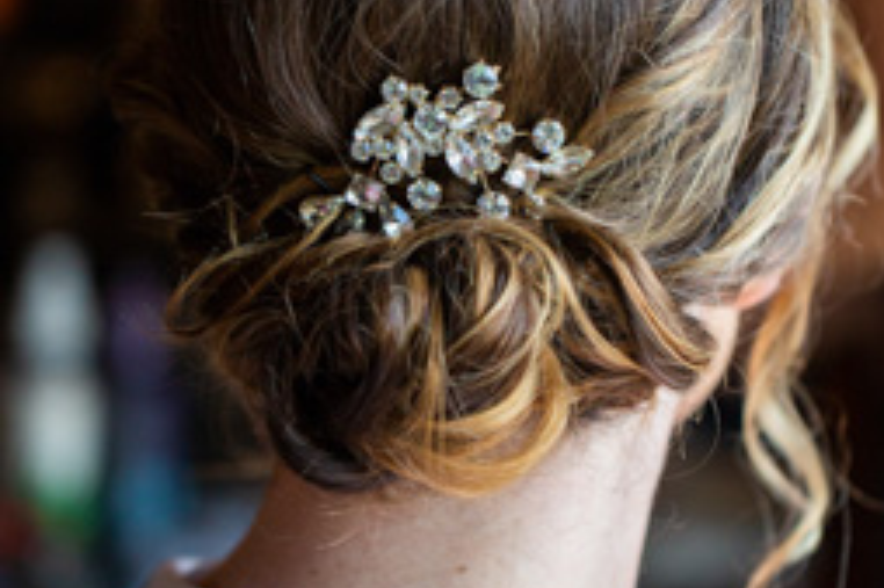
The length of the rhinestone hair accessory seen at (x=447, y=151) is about 76 millimeters.
